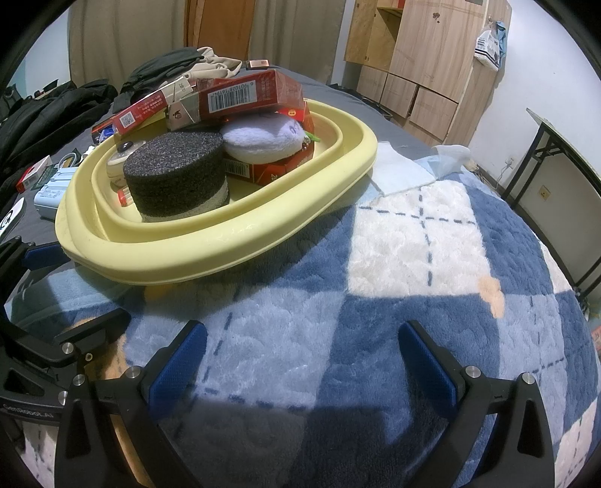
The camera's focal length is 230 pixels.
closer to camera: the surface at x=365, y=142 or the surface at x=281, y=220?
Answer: the surface at x=281, y=220
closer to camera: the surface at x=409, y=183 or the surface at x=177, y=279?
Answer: the surface at x=177, y=279
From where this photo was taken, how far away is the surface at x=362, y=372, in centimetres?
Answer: approximately 10.1 centimetres
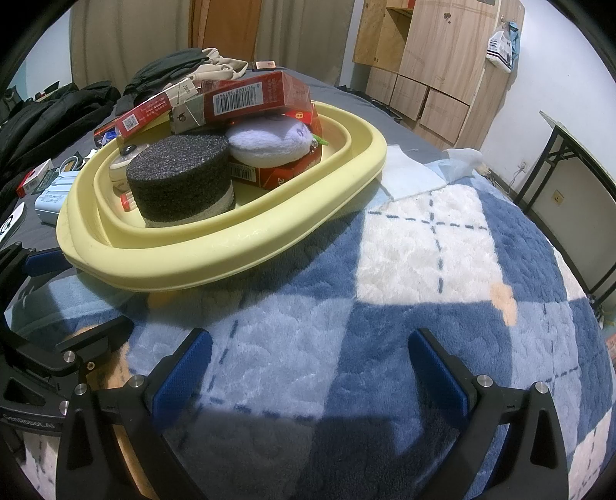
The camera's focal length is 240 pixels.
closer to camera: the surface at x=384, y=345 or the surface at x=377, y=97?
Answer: the surface at x=384, y=345
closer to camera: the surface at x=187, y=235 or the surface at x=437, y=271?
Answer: the surface at x=187, y=235
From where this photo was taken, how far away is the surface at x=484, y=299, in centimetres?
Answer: approximately 12.6 centimetres
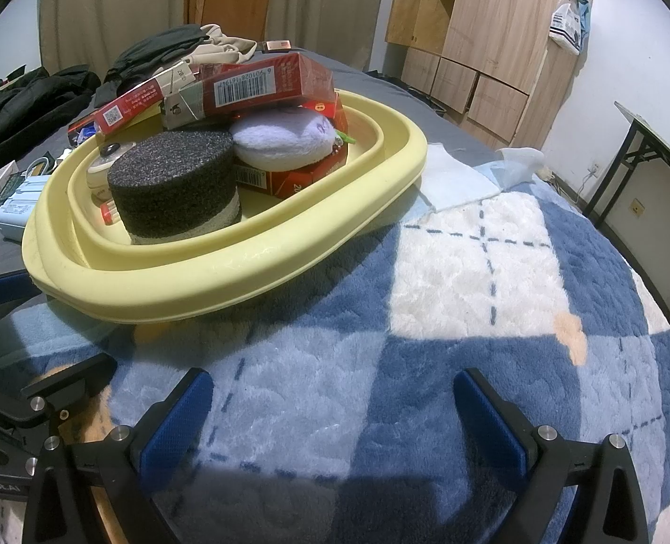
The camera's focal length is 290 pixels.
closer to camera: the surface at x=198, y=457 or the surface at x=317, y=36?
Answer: the surface at x=198, y=457
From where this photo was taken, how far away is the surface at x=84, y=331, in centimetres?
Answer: approximately 11.0 centimetres
